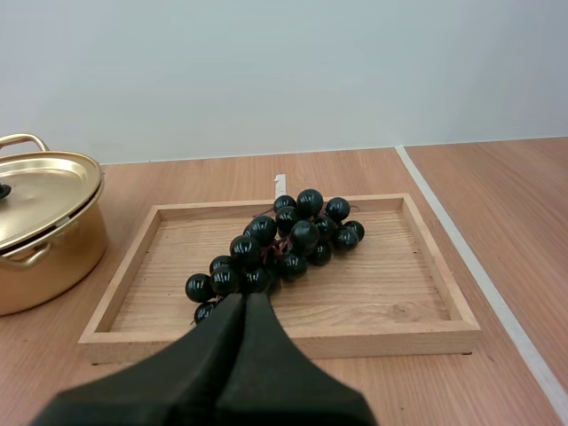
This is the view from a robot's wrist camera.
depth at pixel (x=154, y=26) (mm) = 385
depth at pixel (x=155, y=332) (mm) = 230
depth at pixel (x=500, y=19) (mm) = 385
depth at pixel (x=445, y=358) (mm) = 226
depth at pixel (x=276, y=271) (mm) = 255
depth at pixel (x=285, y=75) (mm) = 420
